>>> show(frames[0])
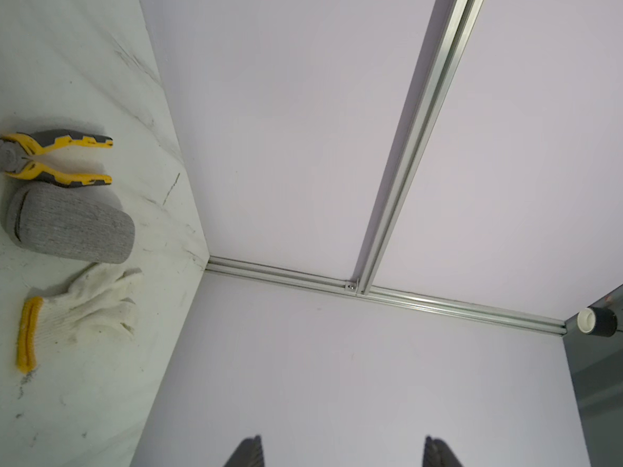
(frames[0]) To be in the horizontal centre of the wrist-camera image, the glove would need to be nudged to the right.
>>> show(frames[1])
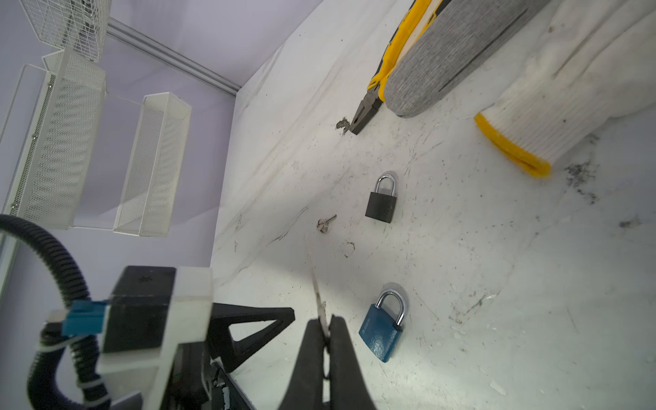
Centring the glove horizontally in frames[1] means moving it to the left.
